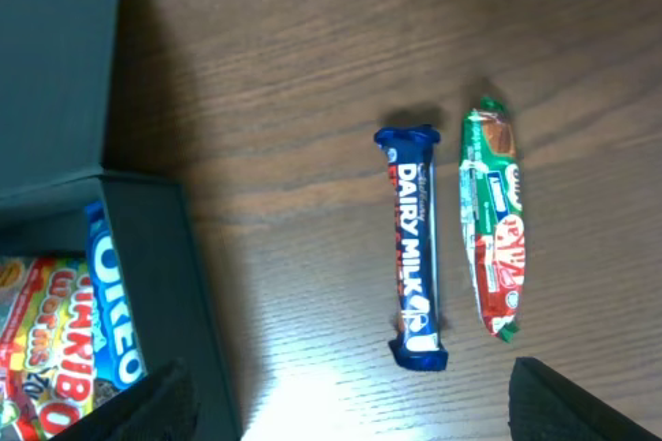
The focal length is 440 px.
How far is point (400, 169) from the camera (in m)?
0.249
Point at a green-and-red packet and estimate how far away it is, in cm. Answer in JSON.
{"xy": [493, 228], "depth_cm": 24.6}
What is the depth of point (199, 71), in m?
0.287
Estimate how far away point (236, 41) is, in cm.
28.3
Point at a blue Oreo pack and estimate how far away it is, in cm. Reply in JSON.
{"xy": [120, 369], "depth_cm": 23.9}
